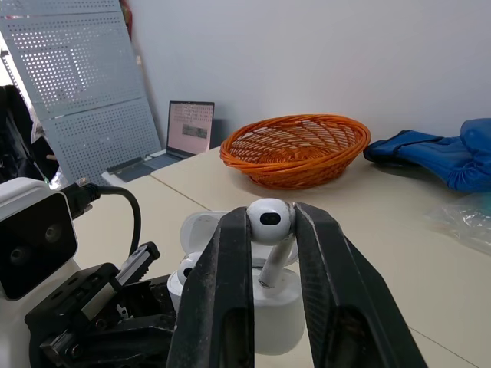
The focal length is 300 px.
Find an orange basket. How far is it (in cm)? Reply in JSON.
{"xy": [295, 151], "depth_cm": 66.2}
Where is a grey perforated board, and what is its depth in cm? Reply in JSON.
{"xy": [75, 61], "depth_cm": 124.5}
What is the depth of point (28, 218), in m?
0.133
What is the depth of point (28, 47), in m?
1.149
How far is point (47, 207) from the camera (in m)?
0.142
